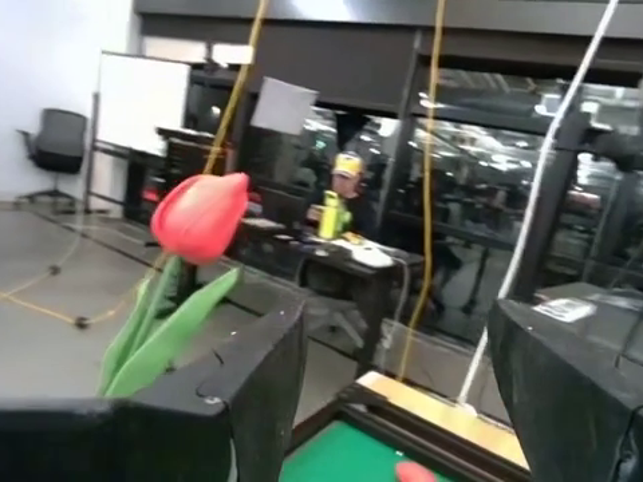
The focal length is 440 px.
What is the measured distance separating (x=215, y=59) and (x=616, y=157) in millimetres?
3808

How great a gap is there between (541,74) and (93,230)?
393.9cm

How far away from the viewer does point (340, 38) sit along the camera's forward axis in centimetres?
343.5

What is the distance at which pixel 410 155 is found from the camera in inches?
134.02

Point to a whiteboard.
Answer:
(139, 107)

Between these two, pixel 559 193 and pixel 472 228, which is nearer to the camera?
pixel 559 193

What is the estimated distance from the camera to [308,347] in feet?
8.956

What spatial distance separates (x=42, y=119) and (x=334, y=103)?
2.692 m

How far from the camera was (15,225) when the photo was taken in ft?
12.524

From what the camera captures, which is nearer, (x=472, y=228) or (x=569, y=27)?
(x=569, y=27)

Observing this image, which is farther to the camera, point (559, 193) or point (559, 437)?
point (559, 193)

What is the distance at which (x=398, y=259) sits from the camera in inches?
84.29

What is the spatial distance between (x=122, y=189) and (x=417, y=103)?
114.45 inches

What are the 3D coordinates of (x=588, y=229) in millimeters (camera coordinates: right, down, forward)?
(1811, -78, 2802)

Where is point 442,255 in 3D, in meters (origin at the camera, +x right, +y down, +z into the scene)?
(0.980, 0.113, 3.432)

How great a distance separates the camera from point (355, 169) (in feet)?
8.781

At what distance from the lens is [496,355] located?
0.094 metres

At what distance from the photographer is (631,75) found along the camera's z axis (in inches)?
100.16
